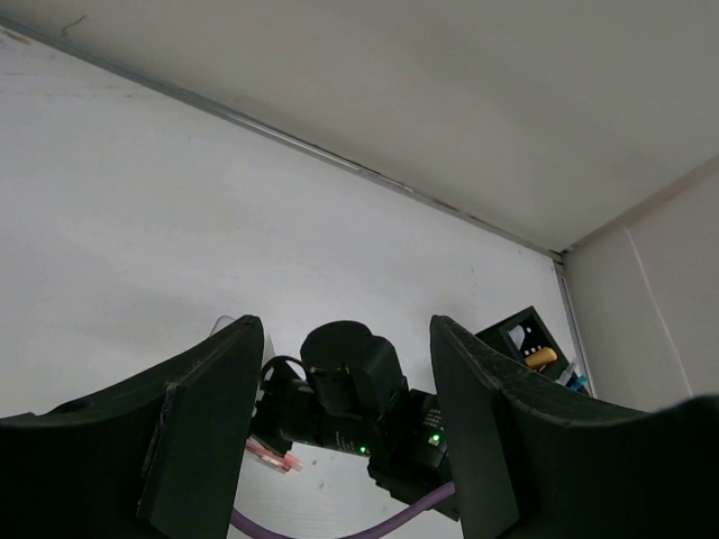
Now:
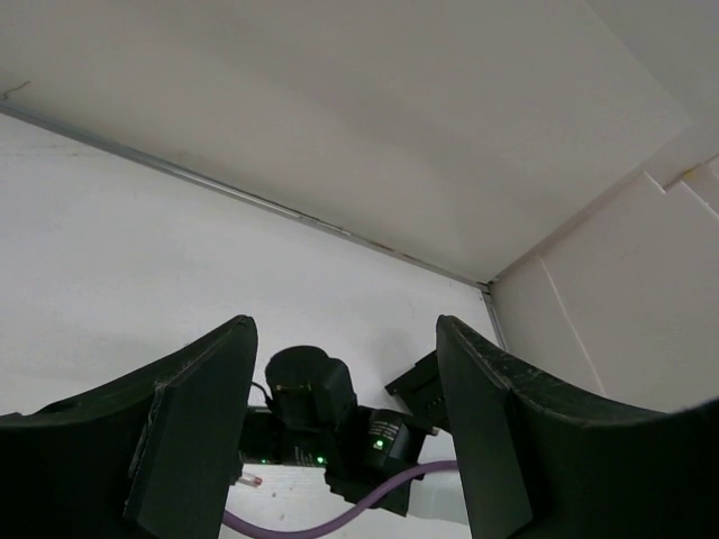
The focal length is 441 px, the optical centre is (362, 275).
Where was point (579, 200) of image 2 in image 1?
[684, 163]
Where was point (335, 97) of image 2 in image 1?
[405, 33]
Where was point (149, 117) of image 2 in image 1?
[205, 56]
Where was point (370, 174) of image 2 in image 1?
[439, 125]
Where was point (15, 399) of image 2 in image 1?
[64, 345]
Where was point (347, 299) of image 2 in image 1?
[405, 261]
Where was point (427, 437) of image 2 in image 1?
hidden
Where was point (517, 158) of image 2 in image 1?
[613, 111]
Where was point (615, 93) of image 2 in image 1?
out of view
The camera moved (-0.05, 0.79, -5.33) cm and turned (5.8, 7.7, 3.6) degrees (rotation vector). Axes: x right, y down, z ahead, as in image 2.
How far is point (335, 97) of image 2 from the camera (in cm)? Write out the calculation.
Same point in image 1: (405, 33)
Lens distortion: small
With the camera's turn undone = (405, 33) rotated by (-5.8, -7.7, -3.6) degrees = (332, 88)
Parallax in y = 88 − 97 = -9 px, too small to triangulate
Depth by eye ≈ 69.1 cm
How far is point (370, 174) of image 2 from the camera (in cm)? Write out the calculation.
Same point in image 1: (439, 125)
Lens distortion: small
With the camera's turn undone = (439, 125) rotated by (-5.8, -7.7, -3.6) degrees = (370, 172)
Parallax in y = 172 − 174 = -2 px, too small to triangulate
Depth by eye ≈ 82.6 cm
